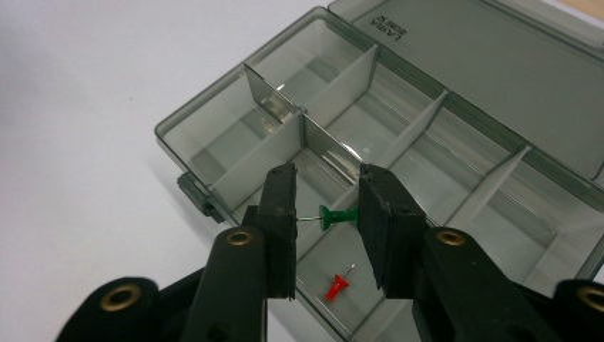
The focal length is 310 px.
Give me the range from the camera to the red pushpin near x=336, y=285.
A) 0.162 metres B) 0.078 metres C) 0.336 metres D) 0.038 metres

A

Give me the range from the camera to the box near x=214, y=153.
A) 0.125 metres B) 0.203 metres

B

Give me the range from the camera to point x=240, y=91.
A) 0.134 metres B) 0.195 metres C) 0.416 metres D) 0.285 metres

B

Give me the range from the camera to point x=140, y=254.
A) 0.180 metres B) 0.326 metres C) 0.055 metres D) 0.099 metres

A

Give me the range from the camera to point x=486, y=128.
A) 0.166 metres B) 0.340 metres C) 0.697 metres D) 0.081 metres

A

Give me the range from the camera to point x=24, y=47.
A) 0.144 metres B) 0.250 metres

B

